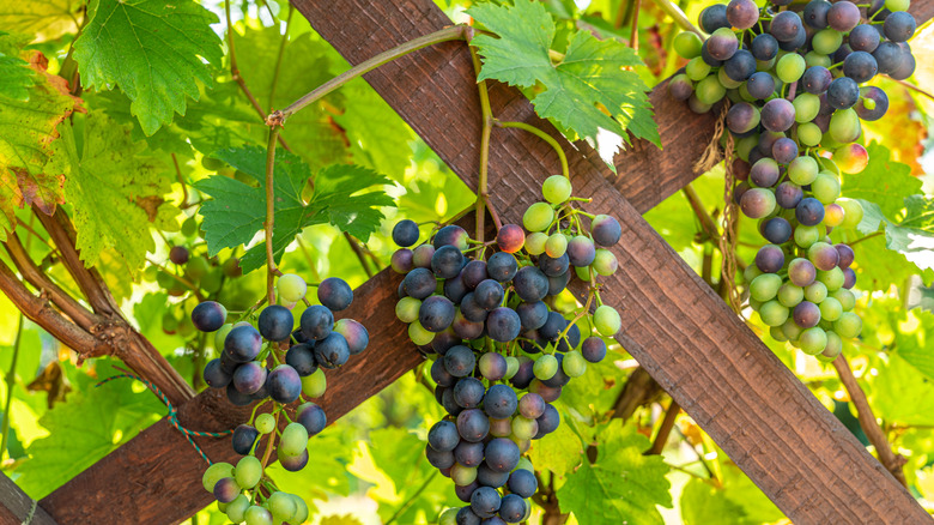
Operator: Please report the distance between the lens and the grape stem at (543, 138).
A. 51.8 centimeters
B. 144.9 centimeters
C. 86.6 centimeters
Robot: A.
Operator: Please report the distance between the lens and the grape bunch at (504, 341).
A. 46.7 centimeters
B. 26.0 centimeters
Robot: A.
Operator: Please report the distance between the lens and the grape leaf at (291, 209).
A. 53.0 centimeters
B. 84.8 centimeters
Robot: A.
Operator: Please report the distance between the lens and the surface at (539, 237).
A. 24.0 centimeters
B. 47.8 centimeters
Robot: B.
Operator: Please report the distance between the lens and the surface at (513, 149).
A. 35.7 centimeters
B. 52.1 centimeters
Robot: B.
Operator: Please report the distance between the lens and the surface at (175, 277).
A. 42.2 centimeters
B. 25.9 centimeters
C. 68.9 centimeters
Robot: C.
